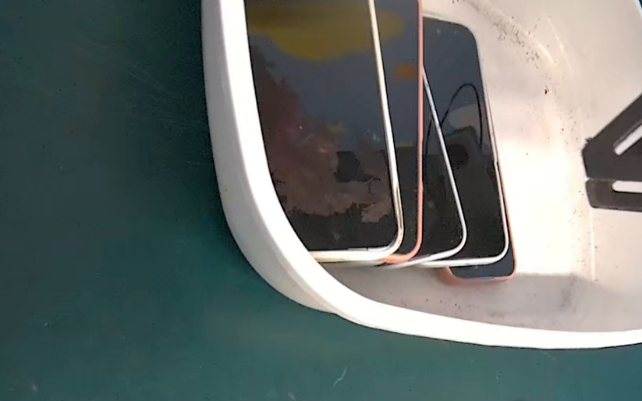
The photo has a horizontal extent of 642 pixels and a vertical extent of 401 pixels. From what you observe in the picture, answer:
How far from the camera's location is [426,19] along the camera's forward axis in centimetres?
33.0

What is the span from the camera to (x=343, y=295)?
0.198m

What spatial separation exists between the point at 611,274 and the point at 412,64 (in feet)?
0.797

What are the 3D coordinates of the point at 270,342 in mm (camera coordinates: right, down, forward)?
(-24, 66, 262)

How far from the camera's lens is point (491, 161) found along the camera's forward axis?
1.071ft

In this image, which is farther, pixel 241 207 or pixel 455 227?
pixel 455 227

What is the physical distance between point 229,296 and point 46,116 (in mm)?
94

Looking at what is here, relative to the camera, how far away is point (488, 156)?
32.7 cm

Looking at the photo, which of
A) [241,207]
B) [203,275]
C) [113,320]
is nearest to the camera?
[241,207]

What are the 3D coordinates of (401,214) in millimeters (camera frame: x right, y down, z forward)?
(40, 7, 259)

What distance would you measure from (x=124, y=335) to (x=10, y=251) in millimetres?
47

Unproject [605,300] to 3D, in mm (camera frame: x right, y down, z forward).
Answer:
(229, 73, 382)

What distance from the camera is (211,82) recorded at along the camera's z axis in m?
0.237

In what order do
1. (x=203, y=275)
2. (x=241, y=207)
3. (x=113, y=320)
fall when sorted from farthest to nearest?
(x=203, y=275)
(x=113, y=320)
(x=241, y=207)

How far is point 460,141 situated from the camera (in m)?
0.313

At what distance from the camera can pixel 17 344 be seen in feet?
0.709

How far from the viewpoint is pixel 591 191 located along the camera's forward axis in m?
0.228

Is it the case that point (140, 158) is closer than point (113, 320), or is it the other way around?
point (113, 320)

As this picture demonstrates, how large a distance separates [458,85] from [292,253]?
0.185 metres

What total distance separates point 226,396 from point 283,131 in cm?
11.4

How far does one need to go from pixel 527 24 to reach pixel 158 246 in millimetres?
325

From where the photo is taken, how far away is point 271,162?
0.245 m
